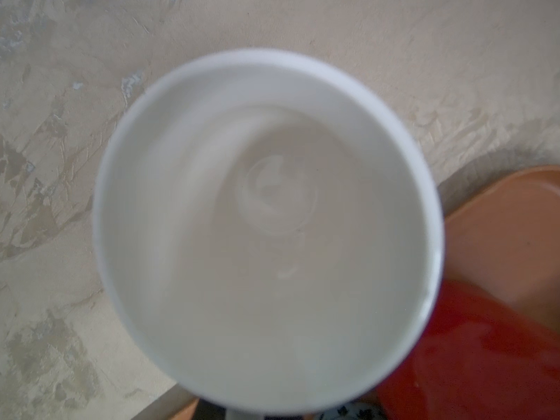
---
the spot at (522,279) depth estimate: 15.8 cm.
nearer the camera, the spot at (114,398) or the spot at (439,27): The spot at (439,27).
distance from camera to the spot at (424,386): 11.0 cm.
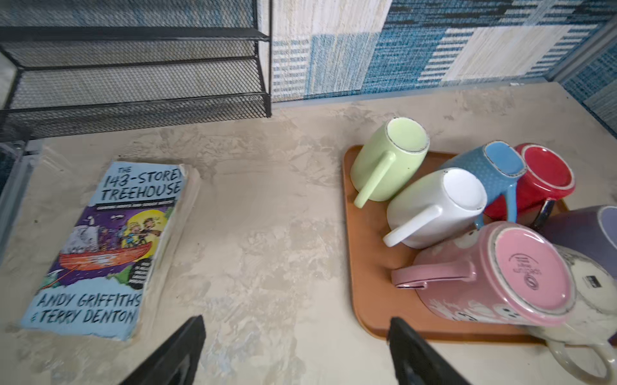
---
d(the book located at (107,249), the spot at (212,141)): 20.1 cm.
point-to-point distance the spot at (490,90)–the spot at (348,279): 55.3 cm.
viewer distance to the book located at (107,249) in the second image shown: 25.7 cm.
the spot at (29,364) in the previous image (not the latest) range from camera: 17.9 cm.
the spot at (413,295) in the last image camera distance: 28.8 cm.
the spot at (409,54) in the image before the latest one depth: 15.3 cm.
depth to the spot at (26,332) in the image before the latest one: 17.7 cm.
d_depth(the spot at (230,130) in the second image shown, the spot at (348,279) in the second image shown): 9.5 cm.
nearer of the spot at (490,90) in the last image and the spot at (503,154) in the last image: The spot at (503,154) in the last image.
